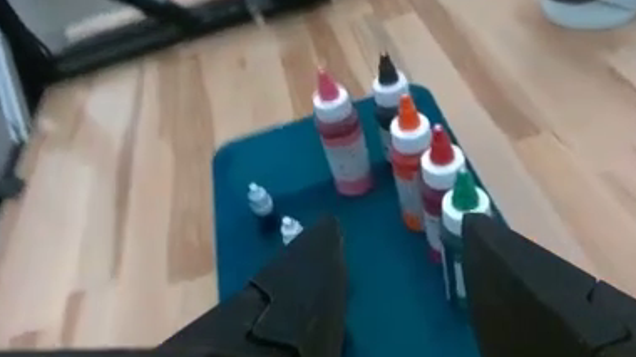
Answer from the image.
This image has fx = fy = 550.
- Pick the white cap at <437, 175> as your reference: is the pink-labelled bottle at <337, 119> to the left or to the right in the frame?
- Left
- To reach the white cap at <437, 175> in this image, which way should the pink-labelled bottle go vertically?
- Down
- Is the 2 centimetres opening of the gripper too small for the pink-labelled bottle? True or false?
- True
